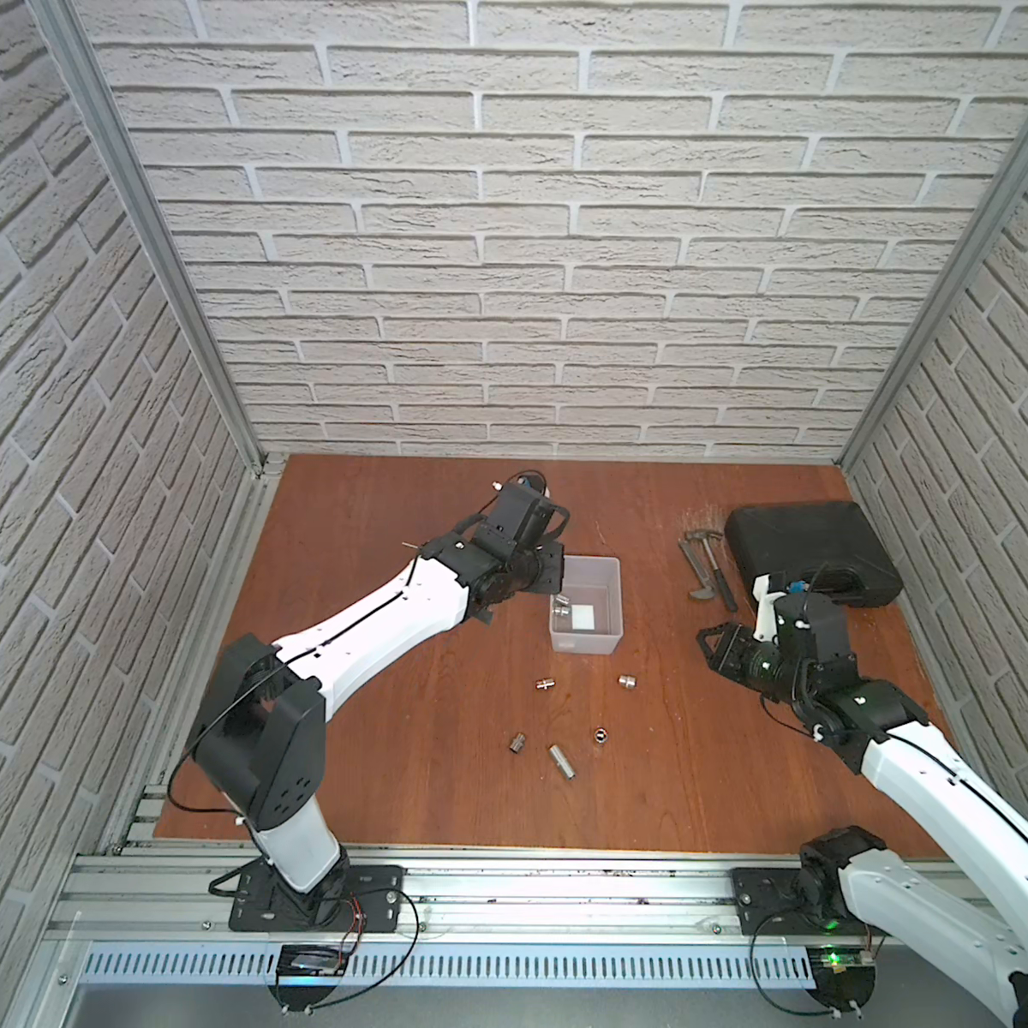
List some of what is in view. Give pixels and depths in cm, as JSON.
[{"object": "long silver socket", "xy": [558, 756], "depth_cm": 86.0}, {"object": "grey pipe wrench", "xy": [703, 592], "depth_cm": 103.9}, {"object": "aluminium base rail", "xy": [597, 923], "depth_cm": 74.8}, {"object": "aluminium frame rail", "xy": [265, 477], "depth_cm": 123.2}]
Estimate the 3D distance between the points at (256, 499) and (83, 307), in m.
0.48
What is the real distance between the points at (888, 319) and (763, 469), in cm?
33.3
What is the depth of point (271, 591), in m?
1.04
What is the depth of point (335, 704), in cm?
48.0
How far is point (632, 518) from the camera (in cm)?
114.9
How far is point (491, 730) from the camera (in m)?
0.90
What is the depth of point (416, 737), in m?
0.89
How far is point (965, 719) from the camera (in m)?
0.95
